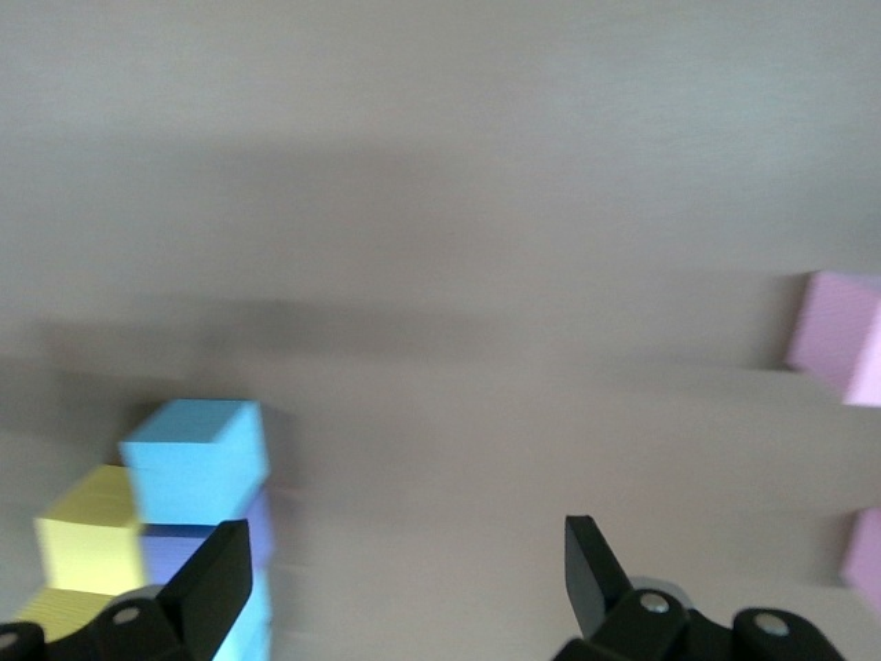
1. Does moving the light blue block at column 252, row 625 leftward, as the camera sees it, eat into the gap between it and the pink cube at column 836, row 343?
No
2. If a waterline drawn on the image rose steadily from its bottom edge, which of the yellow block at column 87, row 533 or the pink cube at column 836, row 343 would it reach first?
The yellow block
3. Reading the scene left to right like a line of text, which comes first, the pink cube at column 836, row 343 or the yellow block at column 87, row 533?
The yellow block
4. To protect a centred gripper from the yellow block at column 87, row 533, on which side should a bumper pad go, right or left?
Left
